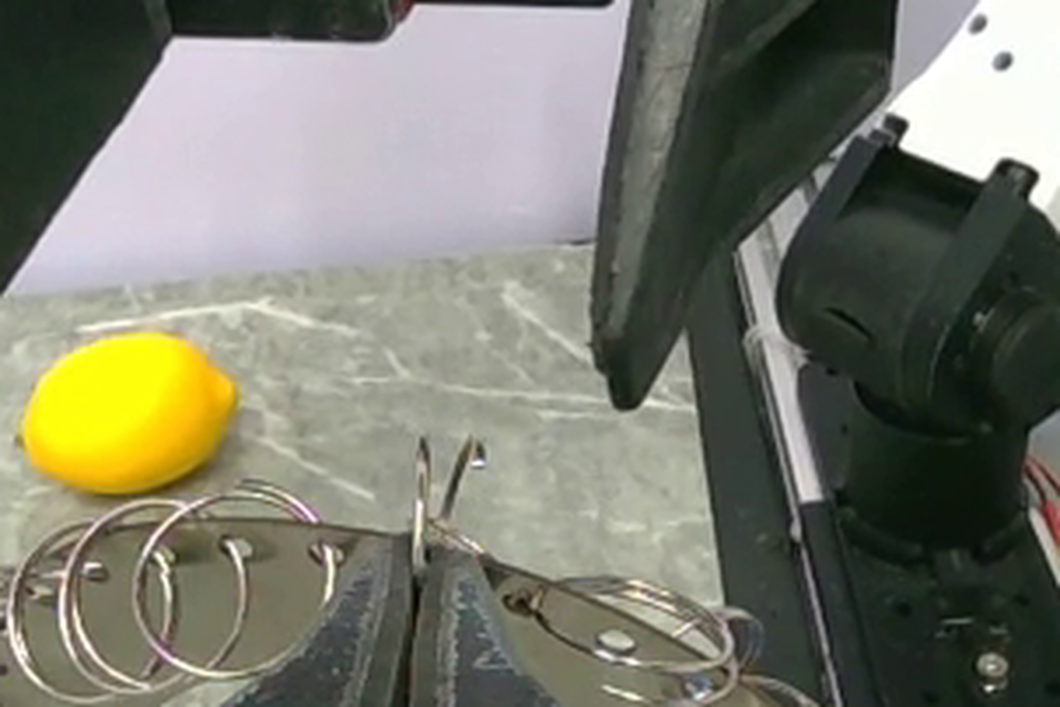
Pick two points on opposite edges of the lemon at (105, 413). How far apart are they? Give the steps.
Physical size ~ 8.6 cm
Edge pixels: (26, 413), (232, 413)
Size in the image = 232 - 26 = 206 px
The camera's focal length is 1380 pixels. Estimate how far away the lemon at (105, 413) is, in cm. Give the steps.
Depth = focal length * physical size / size in the image = 1380 * 8.6 / 206 = 57.6 cm
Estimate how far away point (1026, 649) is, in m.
0.452
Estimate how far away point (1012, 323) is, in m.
0.406
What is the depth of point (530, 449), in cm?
58.8
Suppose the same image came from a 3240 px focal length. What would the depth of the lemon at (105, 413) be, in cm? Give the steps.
Depth = focal length * physical size / size in the image = 3240 * 8.6 / 206 = 135.3 cm
